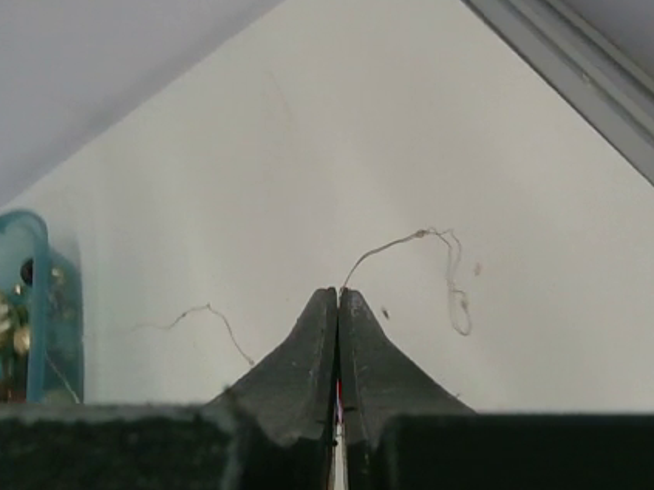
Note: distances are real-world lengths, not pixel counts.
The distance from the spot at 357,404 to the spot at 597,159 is 48.1 cm.
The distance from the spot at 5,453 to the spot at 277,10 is 81.7 cm.
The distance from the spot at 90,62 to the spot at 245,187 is 29.7 cm.
